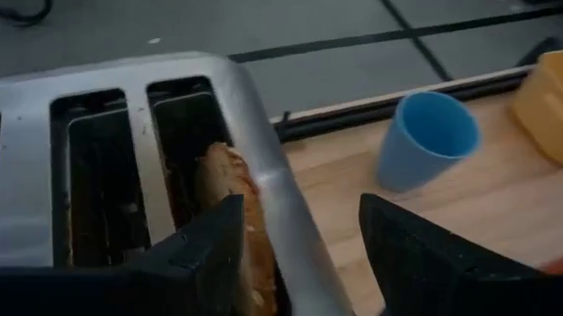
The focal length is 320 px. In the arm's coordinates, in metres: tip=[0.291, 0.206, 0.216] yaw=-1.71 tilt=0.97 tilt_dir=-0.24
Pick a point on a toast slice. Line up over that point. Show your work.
Toast slice: at (223, 179)
Where the gripper would land: (288, 248)
Error right in the picture ≈ -0.030 m
Error up in the picture ≈ 0.023 m
Picture right, in the arm's axes = (cos(yaw), sin(yaw)) = (cos(-1.71), sin(-1.71)) = (-0.139, -0.990)
Picture up, in the arm's axes = (-sin(yaw), cos(yaw)) = (0.990, -0.139)
Move = error right · picture right + error up · picture up = -0.030 · (-0.139, -0.990) + 0.023 · (0.990, -0.139) = (0.027, 0.027) m
Target = tip + move = (0.291, 0.206) + (0.027, 0.027) = (0.318, 0.233) m
Length of the move = √(0.027² + 0.027²) = 0.038 m
Lined up before moving (within 0.02 m)? 0.038 ≥ 0.02, so no
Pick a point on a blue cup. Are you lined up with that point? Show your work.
Blue cup: at (433, 136)
Where the gripper would land: (288, 248)
Error right in the picture ≈ 0.175 m
Error up in the picture ≈ 0.160 m
Picture right, in the arm's axes = (cos(yaw), sin(yaw)) = (cos(-1.71), sin(-1.71)) = (-0.139, -0.990)
Picture up, in the arm's axes = (-sin(yaw), cos(yaw)) = (0.990, -0.139)
Move = error right · picture right + error up · picture up = 0.175 · (-0.139, -0.990) + 0.160 · (0.990, -0.139) = (0.134, -0.195) m
Target = tip + move = (0.291, 0.206) + (0.134, -0.195) = (0.425, 0.011) m
Length of the move = √(0.134² + (-0.195)²) = 0.237 m
Lined up (within 0.02 m)? 0.237 ≥ 0.02, so no
